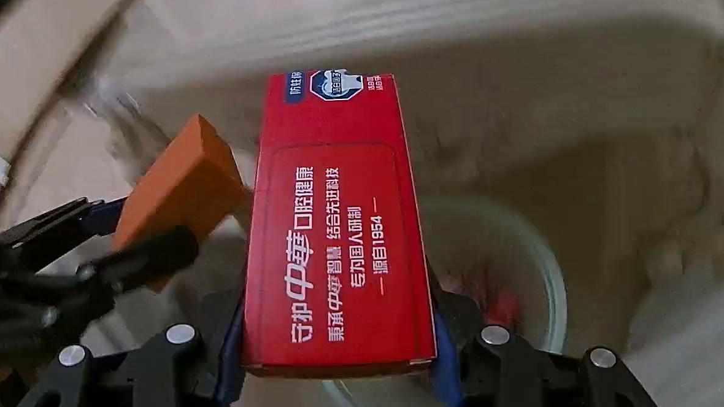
[request] For a 84 millimetres opening, is the red box located at column 337, row 299 narrow enough? Write 1 for yes and 0 for no.
[reply] 1
[request] distance from camera to the red box located at column 337, row 299, in mm?
[reply] 89
